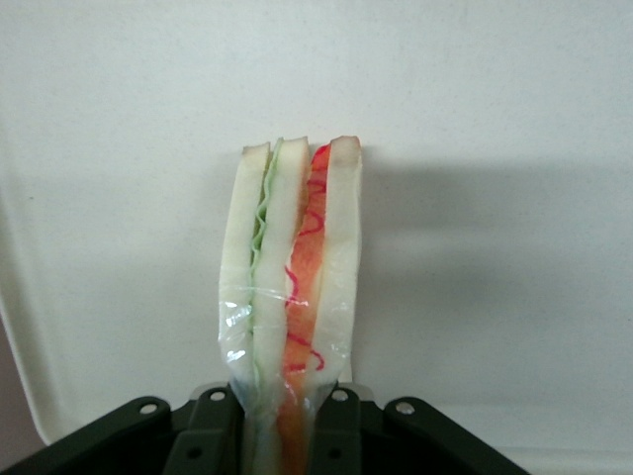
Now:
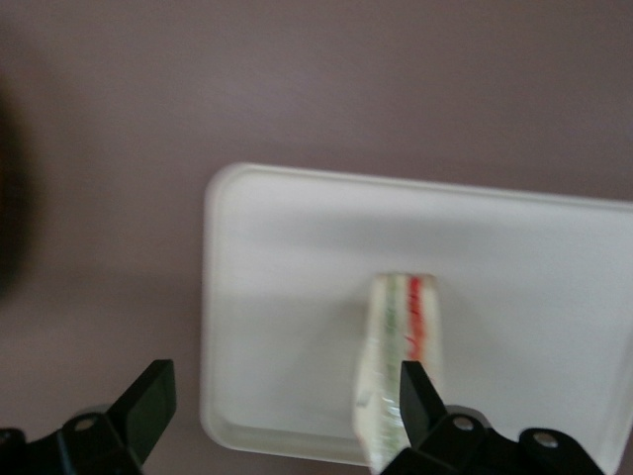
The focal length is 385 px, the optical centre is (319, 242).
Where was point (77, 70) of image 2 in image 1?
out of view
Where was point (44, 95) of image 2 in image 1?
out of view
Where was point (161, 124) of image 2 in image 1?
out of view
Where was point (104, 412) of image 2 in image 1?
on the gripper
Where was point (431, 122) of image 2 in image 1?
out of view
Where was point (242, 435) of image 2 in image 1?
hidden
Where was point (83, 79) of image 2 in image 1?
out of view
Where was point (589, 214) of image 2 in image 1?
out of view
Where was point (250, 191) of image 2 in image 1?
out of view
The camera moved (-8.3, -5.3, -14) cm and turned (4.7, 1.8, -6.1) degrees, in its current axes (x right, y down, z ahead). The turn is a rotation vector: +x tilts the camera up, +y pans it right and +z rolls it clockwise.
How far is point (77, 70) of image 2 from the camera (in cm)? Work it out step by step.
Match in image 1: out of view, so can't triangulate
Estimated depth ≈ 30.0 cm
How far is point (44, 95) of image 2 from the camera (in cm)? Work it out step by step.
Match in image 1: out of view, so can't triangulate
Estimated depth ≈ 30.6 cm
